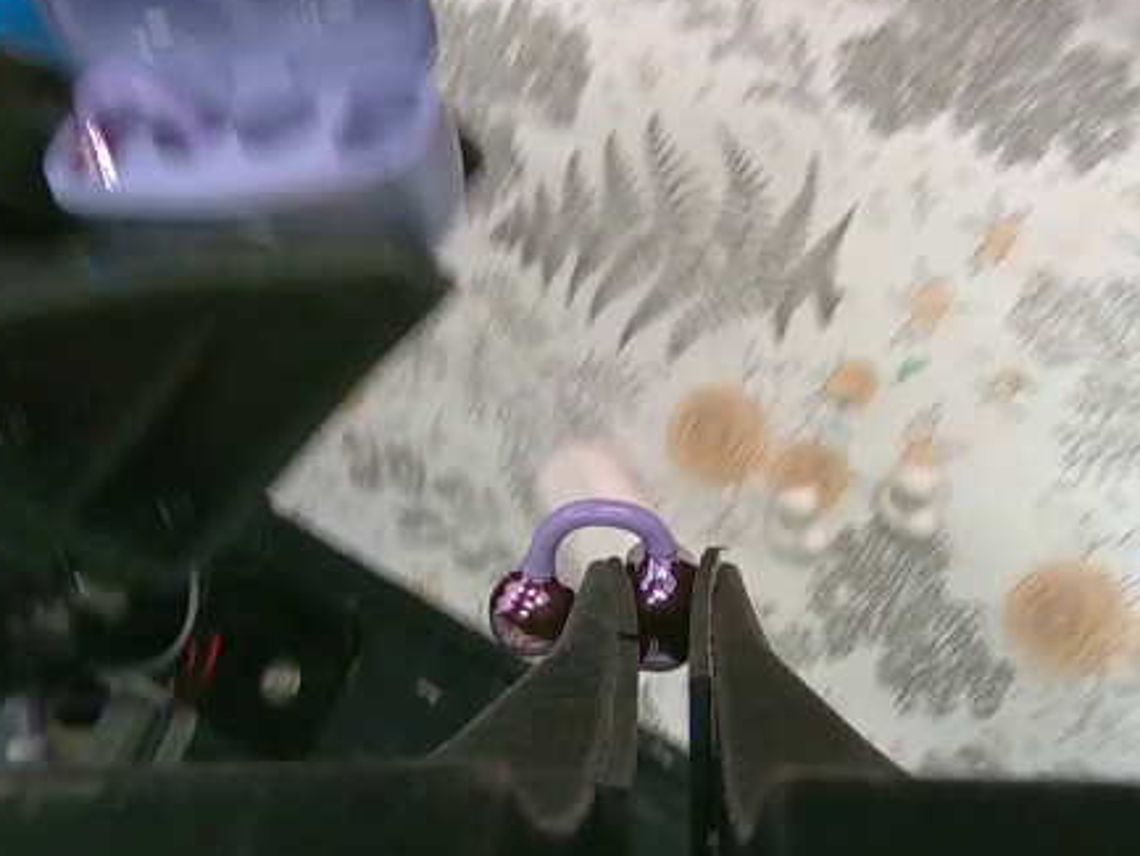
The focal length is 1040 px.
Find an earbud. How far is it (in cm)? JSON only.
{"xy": [530, 601], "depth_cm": 14.4}
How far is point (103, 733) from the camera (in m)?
0.474
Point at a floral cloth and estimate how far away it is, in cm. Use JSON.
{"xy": [1004, 201], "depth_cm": 39.6}
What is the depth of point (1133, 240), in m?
0.382
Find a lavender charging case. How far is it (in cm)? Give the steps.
Pixel: (254, 56)
Opposite edges: (77, 87), (433, 77)
Span in pixels = sqrt((433 - 77)^2 + (87 - 77)^2) = 356 px
Real span: about 5.7 cm
Depth = focal length * real span / span in pixels = 1040 * 5.7 / 356 = 16.7 cm
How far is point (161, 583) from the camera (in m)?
0.190
